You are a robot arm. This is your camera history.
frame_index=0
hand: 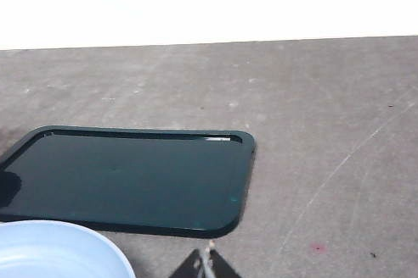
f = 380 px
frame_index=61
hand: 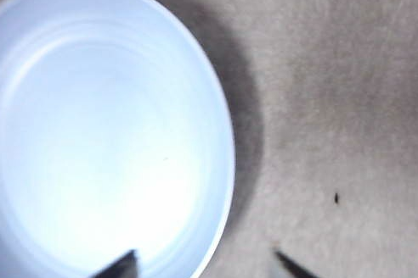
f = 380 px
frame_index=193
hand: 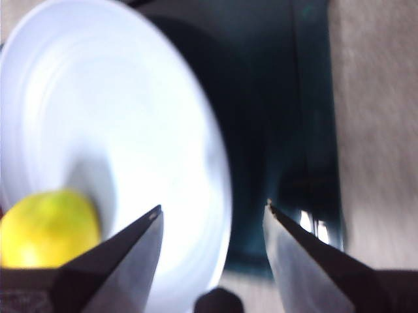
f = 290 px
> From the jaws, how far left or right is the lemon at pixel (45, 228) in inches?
3.8 inches to the left
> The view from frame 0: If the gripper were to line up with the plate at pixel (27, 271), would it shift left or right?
left
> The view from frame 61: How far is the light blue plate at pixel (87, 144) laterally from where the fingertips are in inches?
3.0 inches to the left
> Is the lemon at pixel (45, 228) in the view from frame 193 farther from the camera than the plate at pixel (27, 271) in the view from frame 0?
no
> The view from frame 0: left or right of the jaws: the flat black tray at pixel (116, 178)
left
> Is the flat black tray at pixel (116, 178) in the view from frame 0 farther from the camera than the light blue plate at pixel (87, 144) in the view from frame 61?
yes
